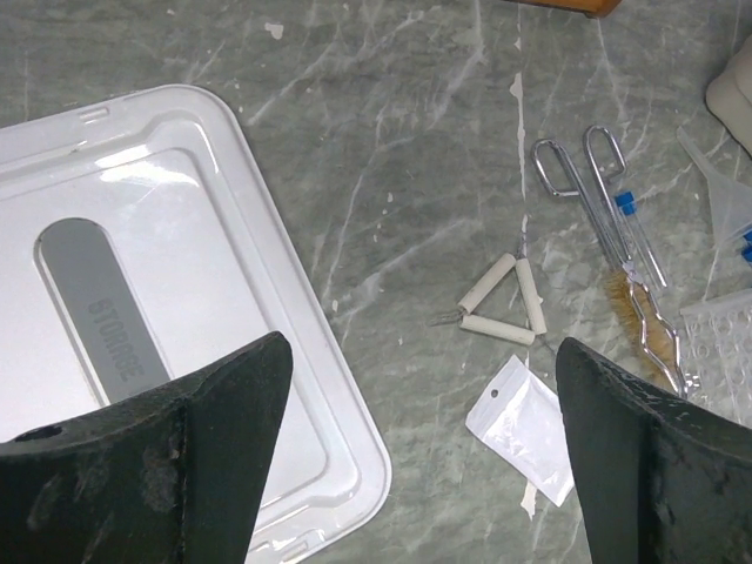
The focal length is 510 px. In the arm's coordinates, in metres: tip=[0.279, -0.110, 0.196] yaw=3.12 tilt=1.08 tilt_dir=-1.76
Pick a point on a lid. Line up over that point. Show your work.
Lid: pixel (106, 194)
Where the gripper would land: (345, 358)
Gap right in the picture ≈ -0.140 m
Gap up in the picture ≈ 0.089 m
Picture right, in the arm's axes = (cos(yaw), sin(yaw)) = (cos(3.12), sin(3.12)) = (-1.000, 0.022)
Picture up, in the arm's axes = (-sin(yaw), cos(yaw)) = (-0.022, -1.000)
Move = gap right × picture right + gap up × picture up = -0.140 × (-1.000, 0.022) + 0.089 × (-0.022, -1.000) = (0.138, -0.092) m
Goal = tip + move = (0.279, -0.110) + (0.138, -0.092) = (0.417, -0.202) m
Length of the move = √(0.138² + (-0.092)²) = 0.166 m
Lined up already (within 0.02 m)? 0.166 ≥ 0.02, so no
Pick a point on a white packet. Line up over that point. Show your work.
White packet: pixel (515, 416)
Where the gripper would land: (345, 358)
Gap right in the picture ≈ 0.119 m
Gap up in the picture ≈ -0.038 m
Picture right, in the arm's axes = (cos(yaw), sin(yaw)) = (cos(3.12), sin(3.12)) = (-1.000, 0.022)
Picture up, in the arm's axes = (-sin(yaw), cos(yaw)) = (-0.022, -1.000)
Move = gap right × picture right + gap up × picture up = 0.119 × (-1.000, 0.022) + (-0.038) × (-0.022, -1.000) = (-0.118, 0.041) m
Goal = tip + move = (0.279, -0.110) + (-0.118, 0.041) = (0.161, -0.069) m
Length of the move = √((-0.118)² + 0.041²) = 0.125 m
Lined up already (within 0.02 m)? 0.125 ≥ 0.02, so no
